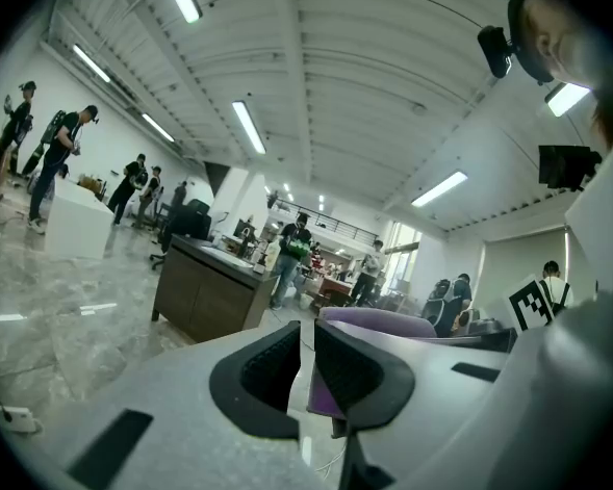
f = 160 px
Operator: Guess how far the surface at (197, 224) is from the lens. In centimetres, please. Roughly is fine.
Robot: 194cm
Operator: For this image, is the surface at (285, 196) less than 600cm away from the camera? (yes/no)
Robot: Yes
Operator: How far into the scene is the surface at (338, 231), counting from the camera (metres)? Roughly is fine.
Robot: 4.41m
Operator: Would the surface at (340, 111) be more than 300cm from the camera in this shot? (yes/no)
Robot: No
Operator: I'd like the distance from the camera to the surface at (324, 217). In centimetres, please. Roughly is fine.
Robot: 444cm
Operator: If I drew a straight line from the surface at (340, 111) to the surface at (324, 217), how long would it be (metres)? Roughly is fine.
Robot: 2.93m
